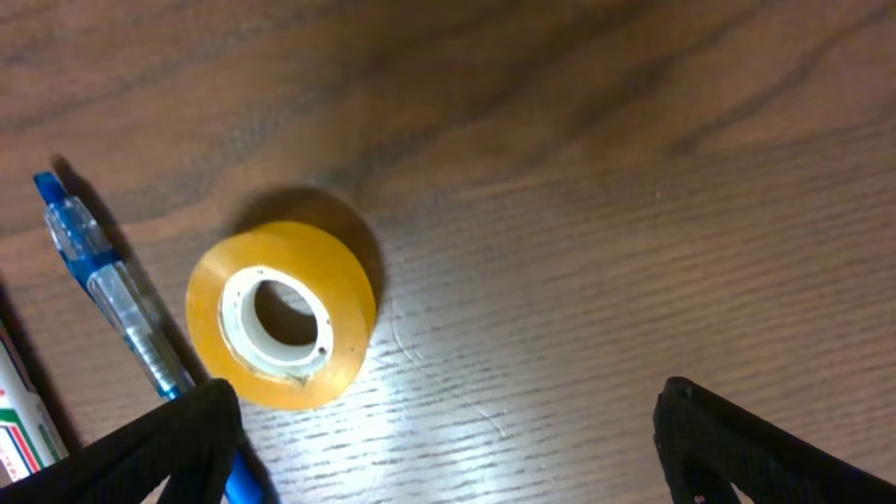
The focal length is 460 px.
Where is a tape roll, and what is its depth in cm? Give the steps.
Location: (290, 377)
Edges: (188, 315), (374, 315)
Apparent size = 374 - 188 = 186 px
Actual size ≈ 5.5 cm
Depth = focal length * actual size / apparent size = 460 * 5.5 / 186 = 13.6 cm
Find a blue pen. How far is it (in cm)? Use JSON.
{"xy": [94, 263], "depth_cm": 13.9}
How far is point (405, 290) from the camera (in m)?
0.149
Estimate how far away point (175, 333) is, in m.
0.154
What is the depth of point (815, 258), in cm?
14.6
